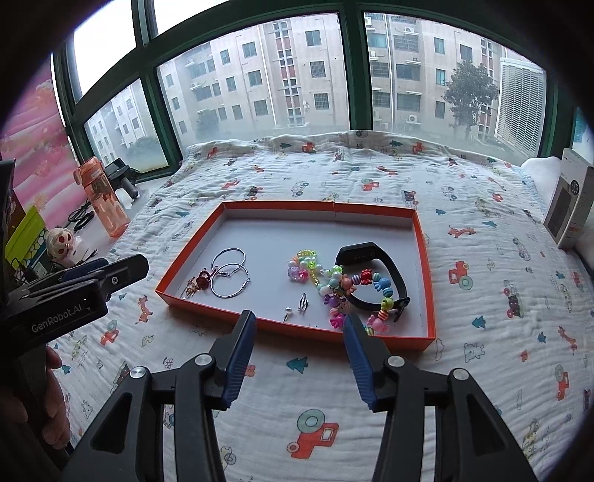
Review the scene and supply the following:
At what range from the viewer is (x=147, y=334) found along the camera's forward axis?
225 millimetres

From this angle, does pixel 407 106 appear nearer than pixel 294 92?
Yes

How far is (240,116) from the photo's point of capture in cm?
54.5

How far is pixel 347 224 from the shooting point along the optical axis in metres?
0.317

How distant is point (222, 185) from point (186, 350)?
36.4cm

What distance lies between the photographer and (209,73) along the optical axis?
0.451 m

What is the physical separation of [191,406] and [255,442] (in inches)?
5.46

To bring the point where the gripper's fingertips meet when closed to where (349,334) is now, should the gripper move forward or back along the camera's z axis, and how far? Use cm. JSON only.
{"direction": "back", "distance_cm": 3.0}

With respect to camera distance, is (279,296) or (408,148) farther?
(408,148)

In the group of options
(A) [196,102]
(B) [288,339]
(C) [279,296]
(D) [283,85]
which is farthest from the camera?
(A) [196,102]

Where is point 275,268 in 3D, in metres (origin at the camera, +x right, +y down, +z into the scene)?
(-0.028, 0.014, 0.276)

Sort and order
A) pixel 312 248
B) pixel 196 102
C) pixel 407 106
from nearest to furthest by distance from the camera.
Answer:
pixel 312 248 < pixel 407 106 < pixel 196 102

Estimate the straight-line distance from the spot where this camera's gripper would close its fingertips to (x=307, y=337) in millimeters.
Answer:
79

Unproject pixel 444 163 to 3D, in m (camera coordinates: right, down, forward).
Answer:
(0.342, -0.218, 0.421)

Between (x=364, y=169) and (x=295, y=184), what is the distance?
0.482 feet

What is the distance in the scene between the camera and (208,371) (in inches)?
2.74

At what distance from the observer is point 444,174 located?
39.2 cm

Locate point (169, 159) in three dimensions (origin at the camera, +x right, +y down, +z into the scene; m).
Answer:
(-0.443, -0.333, 0.641)

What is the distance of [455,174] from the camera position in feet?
1.269

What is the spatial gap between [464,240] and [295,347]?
27.2cm

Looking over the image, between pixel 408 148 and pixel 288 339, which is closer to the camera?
pixel 288 339

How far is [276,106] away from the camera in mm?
510

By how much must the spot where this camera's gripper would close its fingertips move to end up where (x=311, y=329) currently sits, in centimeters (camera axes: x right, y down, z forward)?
(1.0, 2.3, 5.2)

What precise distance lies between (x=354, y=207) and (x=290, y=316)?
0.174m

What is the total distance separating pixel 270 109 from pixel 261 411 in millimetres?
640

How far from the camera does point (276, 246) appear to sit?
0.306 meters

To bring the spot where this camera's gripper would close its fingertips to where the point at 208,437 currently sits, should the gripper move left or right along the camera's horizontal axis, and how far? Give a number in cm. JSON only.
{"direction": "left", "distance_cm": 2.5}
